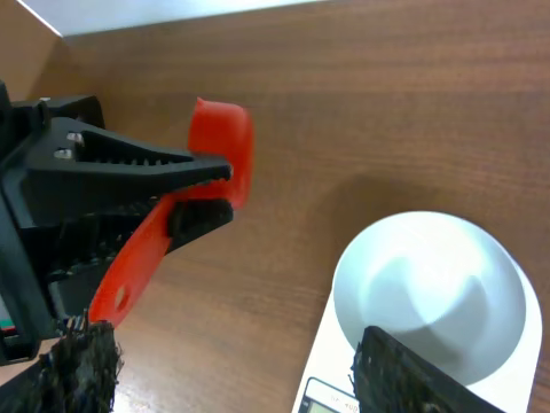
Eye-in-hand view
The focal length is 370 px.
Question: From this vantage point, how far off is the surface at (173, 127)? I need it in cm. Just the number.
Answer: 54.6

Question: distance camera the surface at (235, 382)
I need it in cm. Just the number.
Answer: 37.1

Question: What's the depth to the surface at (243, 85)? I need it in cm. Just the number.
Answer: 52.2

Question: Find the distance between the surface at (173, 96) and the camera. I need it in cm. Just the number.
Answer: 57.2

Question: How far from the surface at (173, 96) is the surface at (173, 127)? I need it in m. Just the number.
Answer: 0.061

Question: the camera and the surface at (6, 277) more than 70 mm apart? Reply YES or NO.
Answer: YES.

